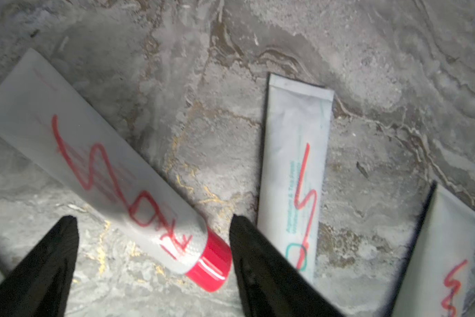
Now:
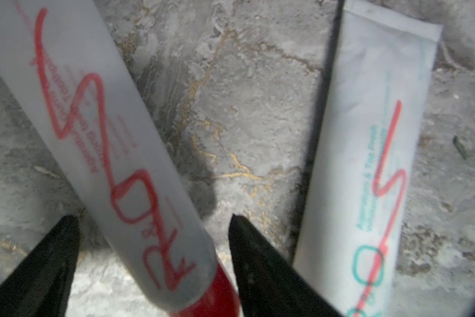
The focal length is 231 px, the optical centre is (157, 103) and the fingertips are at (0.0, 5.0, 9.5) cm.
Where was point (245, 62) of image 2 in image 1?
[209, 122]
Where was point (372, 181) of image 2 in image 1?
[293, 199]
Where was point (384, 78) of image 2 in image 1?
[297, 129]
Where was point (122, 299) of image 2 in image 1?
[132, 300]
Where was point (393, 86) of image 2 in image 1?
[303, 134]
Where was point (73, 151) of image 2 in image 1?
[99, 193]
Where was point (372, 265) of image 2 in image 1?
[299, 256]
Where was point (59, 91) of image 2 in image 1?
[79, 162]
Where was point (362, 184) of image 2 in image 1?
[287, 201]
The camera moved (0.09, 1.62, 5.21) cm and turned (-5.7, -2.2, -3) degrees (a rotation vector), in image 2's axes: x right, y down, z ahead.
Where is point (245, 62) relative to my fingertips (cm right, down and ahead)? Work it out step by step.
Match in image 1: (209, 122)
Lens distortion: small, but non-square pixels can throw off triangulation
Estimated depth ≈ 10.5 cm
Right of the camera = (x - centre x) × depth / focal length = (245 - 157) × 10.5 / 231 = 4.0 cm
Down from the camera = (y - centre y) × depth / focal length = (62 - 103) × 10.5 / 231 = -1.9 cm
Offset = (right, down, depth) - fingertips = (4.0, -1.9, 10.5) - (0.0, 5.0, 9.5) = (4.0, -6.9, 1.0) cm
If I closed now, would that point be between the fingertips? no
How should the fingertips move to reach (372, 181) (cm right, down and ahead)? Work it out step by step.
Match in image 1: (293, 199)
Lens distortion: small
Corrected for the turn = (293, 199) rotated by (5.7, 2.2, 3) degrees = (295, 182)
Parallax in x = 295 - 372 = -77 px
Pixels from centre = 295 - 157 = 138 px
Depth = (focal length × move right - pixels from centre × move ahead) / parallax = (231 × 0.09 - 138 × 5.21) / (-77) = (20.79 - 718.98) / (-77) = -698.19 / (-77) = 9.1 cm
Right of the camera ≈ 8.5 cm
Down from the camera ≈ 2.9 cm
Offset = (right, down, depth) - fingertips = (8.5, 2.9, 9.1) - (0.0, 5.0, 9.5) = (8.5, -2.1, -0.4) cm
If I closed now, would that point be between the fingertips? no
